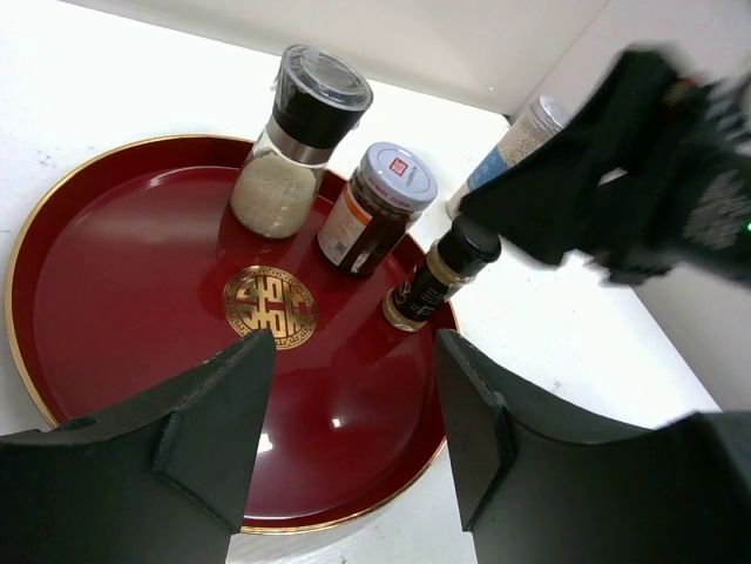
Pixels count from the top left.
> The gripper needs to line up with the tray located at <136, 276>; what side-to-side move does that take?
5.6 inches left
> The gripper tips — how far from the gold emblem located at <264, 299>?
roughly 7.6 inches
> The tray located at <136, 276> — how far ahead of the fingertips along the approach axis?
roughly 4.3 inches
